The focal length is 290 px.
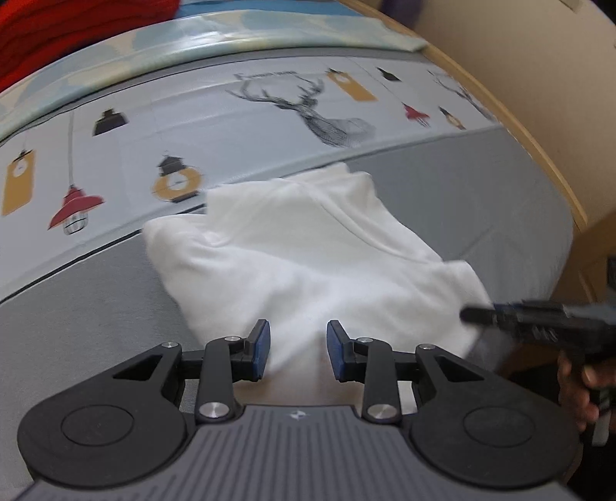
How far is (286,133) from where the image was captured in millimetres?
382

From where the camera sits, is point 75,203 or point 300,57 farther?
point 300,57

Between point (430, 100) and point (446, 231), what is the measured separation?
0.424 metres

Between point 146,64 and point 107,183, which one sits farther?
point 146,64

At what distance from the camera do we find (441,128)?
51.0 centimetres

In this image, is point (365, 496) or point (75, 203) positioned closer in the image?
point (365, 496)

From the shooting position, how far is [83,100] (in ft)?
1.119

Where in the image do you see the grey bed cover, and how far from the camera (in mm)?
(77, 328), 202 mm

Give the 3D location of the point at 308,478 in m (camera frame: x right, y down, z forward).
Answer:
(0.001, 0.040, 0.041)

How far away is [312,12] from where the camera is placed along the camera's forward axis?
748mm

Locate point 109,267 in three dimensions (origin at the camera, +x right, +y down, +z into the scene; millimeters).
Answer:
(-190, 10, 236)

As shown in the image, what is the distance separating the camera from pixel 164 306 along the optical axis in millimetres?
235

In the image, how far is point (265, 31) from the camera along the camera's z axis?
55.5 centimetres

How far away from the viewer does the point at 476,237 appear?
37.4 centimetres

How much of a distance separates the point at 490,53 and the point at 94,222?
58.01 inches

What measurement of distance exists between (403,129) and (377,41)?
510 millimetres

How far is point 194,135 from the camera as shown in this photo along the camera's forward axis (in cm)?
34.6

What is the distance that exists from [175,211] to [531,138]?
3.170ft

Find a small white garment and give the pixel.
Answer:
(308, 254)
